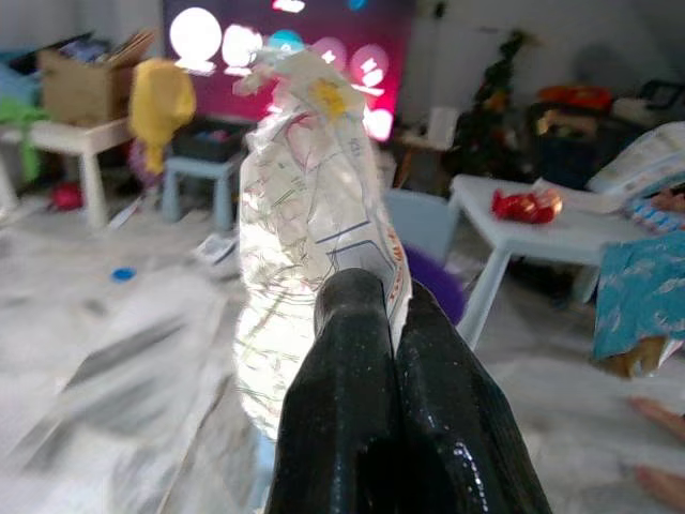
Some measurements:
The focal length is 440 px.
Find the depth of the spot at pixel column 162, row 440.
Approx. 1046 mm

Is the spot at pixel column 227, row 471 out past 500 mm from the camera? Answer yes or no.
Yes

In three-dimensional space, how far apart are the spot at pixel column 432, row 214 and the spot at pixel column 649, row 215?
Approx. 1025 mm

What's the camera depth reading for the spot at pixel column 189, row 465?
Approx. 1002 mm

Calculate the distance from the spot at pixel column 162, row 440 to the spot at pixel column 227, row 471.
Approx. 184 mm

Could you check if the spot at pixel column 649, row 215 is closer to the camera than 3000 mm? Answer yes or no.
Yes

